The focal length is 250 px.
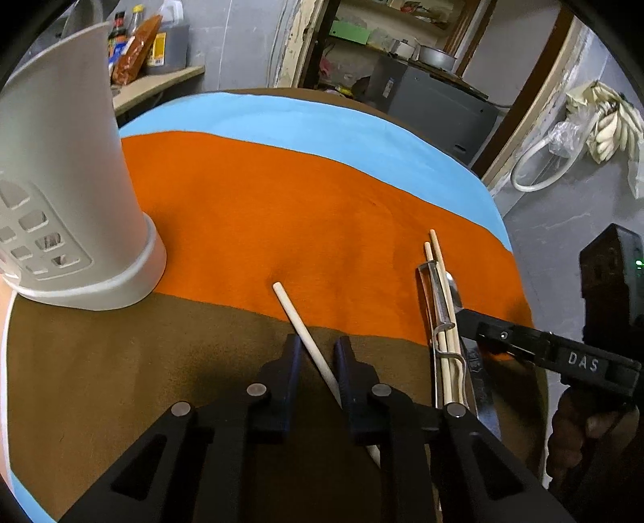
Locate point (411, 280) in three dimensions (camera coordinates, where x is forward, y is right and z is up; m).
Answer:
(0.161, 0.063, 0.000)

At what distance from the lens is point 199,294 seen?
0.121 metres

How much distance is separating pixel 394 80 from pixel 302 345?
109.7 centimetres

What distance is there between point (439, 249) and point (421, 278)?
0.118ft

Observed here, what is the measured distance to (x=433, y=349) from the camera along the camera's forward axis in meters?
0.134

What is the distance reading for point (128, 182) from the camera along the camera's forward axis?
0.081 metres

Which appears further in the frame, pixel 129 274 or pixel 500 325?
pixel 500 325

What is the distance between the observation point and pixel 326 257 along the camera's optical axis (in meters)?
0.151

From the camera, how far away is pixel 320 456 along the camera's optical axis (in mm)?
92

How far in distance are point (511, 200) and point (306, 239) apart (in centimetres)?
87.4

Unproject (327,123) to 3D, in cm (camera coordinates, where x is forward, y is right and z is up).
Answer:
(24.7, 1.1, 18.4)

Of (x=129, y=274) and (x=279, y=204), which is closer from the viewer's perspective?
(x=129, y=274)

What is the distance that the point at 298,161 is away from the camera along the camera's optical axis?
19.5cm

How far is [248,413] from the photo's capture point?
6.7 cm

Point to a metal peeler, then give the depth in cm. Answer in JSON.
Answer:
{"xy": [430, 289], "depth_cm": 16.0}

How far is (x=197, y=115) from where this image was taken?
20.8cm

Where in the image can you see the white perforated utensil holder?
[81,193]

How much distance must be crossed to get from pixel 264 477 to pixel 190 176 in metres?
0.196

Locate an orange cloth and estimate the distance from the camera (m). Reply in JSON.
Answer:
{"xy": [281, 201], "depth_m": 0.166}

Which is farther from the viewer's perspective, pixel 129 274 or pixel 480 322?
pixel 480 322

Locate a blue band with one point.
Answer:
(322, 120)

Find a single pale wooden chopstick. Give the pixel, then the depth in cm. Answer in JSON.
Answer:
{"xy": [302, 332], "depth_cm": 11.9}
